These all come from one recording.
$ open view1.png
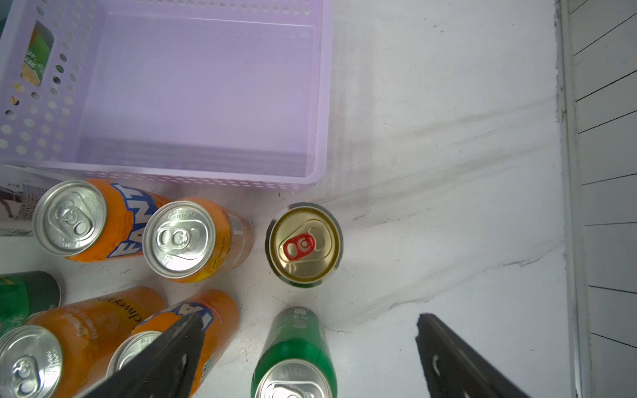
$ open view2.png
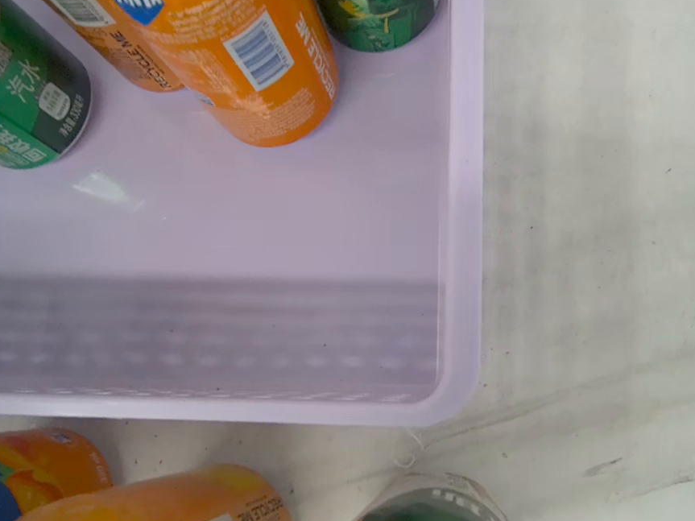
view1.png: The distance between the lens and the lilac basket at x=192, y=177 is 8.8 inches.
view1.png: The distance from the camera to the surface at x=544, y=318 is 11.0 inches.
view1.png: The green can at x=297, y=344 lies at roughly 6.8 inches from the camera.
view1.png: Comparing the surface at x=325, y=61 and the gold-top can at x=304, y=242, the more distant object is the surface at x=325, y=61.
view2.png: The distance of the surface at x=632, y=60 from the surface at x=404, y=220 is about 5.2 inches.
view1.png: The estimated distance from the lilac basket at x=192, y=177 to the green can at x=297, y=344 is 6.8 inches.
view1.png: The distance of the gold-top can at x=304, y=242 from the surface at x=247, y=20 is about 13.3 inches.
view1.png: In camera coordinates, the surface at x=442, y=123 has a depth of 12.5 inches.
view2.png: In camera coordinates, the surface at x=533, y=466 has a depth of 8.7 inches.
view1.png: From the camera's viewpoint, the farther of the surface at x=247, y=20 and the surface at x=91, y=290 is the surface at x=247, y=20.
